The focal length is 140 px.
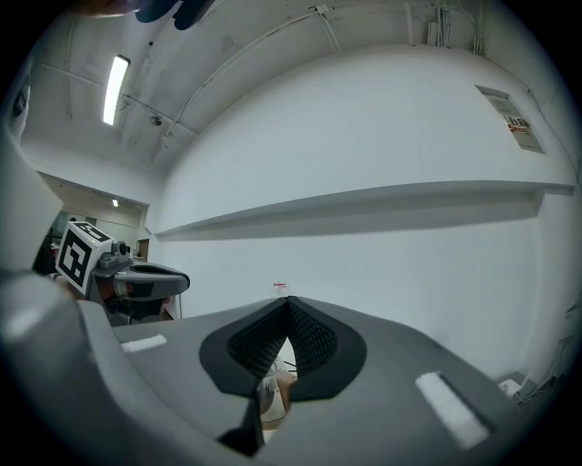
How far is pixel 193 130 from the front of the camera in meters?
1.393

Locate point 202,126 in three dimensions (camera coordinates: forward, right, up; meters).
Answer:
(1.367, -1.192, 1.400)

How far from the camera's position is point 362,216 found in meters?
0.526

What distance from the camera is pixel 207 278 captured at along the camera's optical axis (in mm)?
1019

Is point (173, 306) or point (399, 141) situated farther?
point (173, 306)

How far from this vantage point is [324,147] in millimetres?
511

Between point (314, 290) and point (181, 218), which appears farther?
point (181, 218)

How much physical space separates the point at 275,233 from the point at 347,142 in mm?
543

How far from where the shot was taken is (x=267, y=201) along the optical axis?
0.609 metres

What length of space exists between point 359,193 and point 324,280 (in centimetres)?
38.6

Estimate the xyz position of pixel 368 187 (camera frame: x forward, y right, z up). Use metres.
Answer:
(0.412, 0.255, 0.148)

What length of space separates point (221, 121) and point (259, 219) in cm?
122.8

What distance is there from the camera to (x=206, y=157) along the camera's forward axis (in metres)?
1.065

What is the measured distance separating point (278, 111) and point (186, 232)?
1.471 m

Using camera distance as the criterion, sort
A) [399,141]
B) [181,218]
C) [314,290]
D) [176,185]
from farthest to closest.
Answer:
[176,185] → [181,218] → [314,290] → [399,141]

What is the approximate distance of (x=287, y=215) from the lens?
2.294ft

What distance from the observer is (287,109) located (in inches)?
25.94
